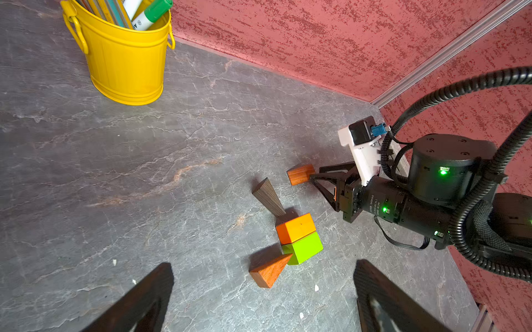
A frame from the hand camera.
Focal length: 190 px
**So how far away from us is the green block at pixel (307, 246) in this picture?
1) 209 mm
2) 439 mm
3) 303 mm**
3

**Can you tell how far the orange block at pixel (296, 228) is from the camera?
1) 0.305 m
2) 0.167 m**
1

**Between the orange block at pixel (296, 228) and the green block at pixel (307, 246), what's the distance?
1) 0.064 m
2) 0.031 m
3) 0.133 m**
2

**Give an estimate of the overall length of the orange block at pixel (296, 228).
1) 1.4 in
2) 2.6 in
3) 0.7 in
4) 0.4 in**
2

